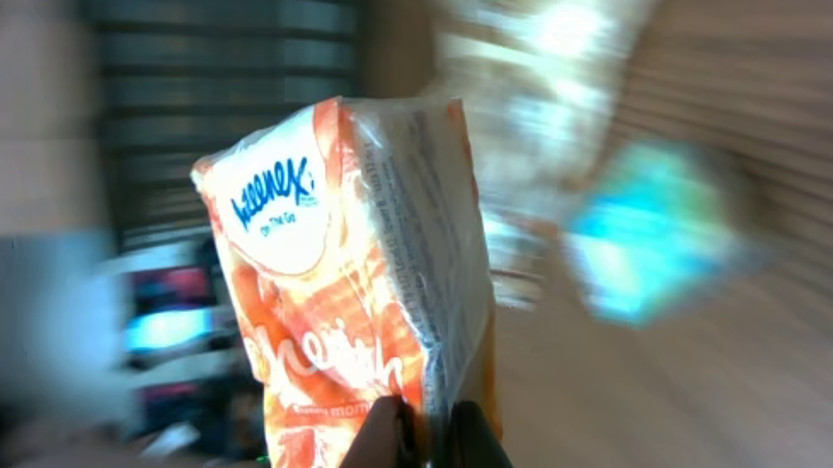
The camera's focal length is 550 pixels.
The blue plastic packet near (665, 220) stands 3.2 centimeters high.
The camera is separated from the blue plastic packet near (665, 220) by 20.4 centimeters.
